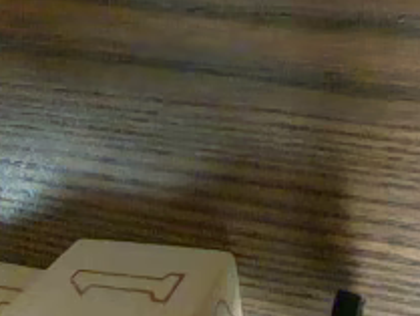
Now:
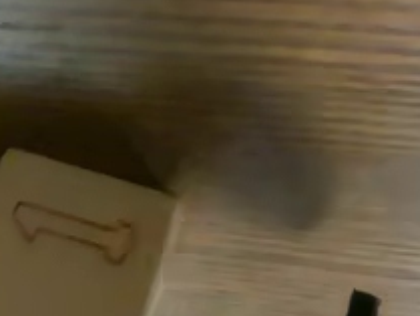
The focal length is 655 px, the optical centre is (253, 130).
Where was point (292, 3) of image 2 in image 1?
[397, 205]
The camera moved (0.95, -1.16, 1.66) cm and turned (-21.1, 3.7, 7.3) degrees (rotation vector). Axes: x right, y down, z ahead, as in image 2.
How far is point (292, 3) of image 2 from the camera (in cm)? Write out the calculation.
In image 1: (397, 205)
Lens distortion: small
With the camera's turn undone = (397, 205) rotated by (21.1, -3.7, -7.3) degrees = (349, -56)
Shift in y = -56 - 3 = -59 px
Pixels from centre = -56 - 130 = -186 px
Depth = (focal length * move down - pixels from centre * move ahead) / shift = (655 * (-1.16) - (-186) * 1.66) / (-59) = (-759.8 - (-308.76)) / (-59) = -451.04 / (-59) = 7.6 cm
